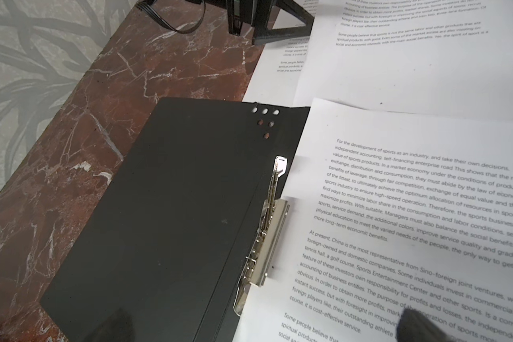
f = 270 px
<question>On which side, left or right, of the fingers is the shiny knurled metal clip located at (276, 206)? Use a full sentence.</question>
<answer>Aligning the TCP with the shiny knurled metal clip located at (276, 206) requires a shift to the right.</answer>
<question>From the camera, how far is the shiny knurled metal clip located at (276, 206)? Use a full sentence.</question>
<answer>The camera sees the shiny knurled metal clip located at (276, 206) at a depth of 9.2 inches.</answer>
